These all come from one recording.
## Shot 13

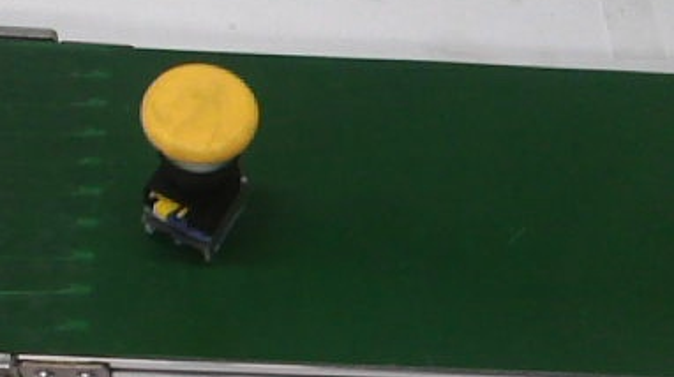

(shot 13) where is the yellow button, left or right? left
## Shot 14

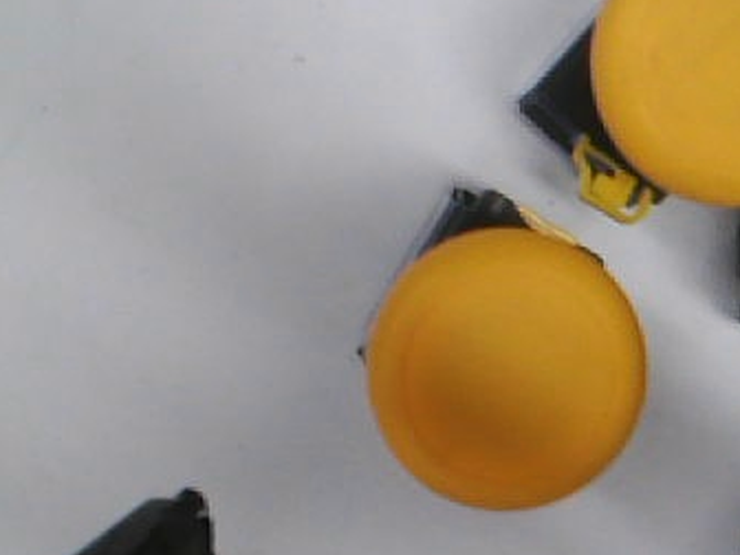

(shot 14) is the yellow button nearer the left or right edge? right
